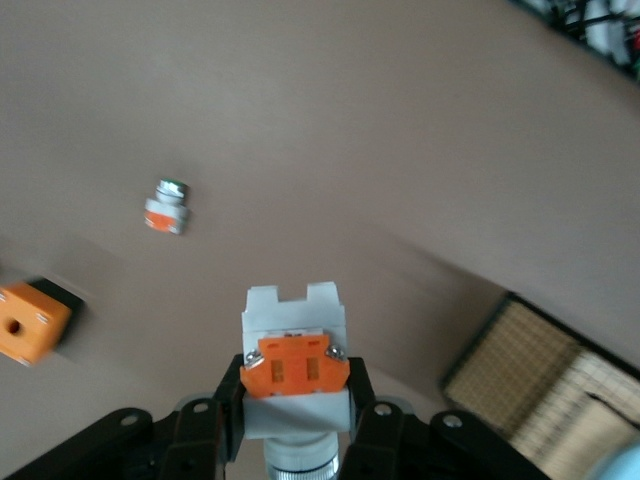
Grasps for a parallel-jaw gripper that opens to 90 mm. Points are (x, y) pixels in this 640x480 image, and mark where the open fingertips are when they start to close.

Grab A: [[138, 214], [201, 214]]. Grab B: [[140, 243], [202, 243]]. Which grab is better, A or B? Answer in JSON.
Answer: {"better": "A", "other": "misses"}

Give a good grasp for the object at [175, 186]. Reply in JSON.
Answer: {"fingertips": [[142, 201], [199, 213]]}

